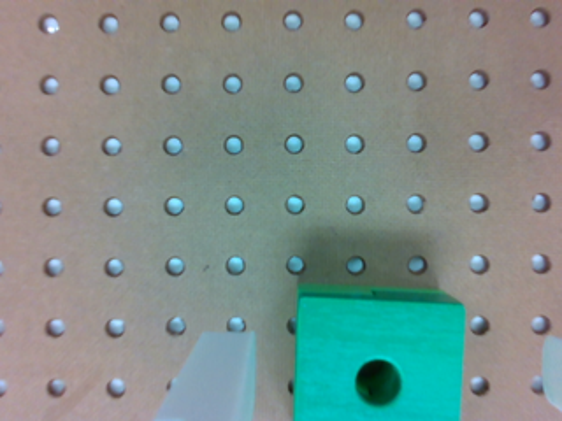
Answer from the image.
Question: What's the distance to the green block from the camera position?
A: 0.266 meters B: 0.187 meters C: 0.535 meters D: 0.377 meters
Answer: B

